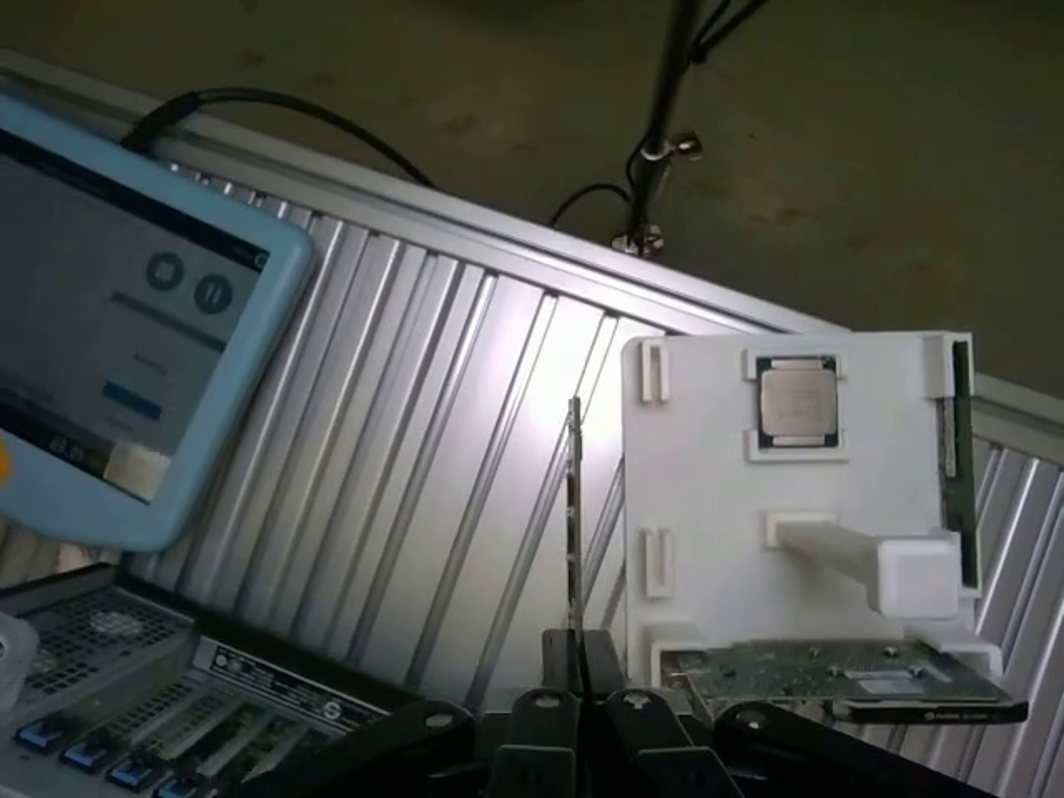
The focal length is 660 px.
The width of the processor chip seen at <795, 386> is 43 mm.
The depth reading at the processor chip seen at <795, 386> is 373 mm.
